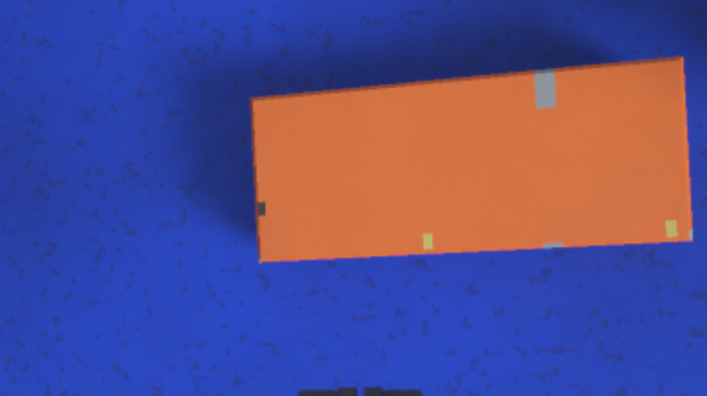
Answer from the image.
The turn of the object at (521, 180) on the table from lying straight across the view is 3 deg.
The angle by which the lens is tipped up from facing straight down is 11 deg.
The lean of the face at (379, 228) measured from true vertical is 90 deg.
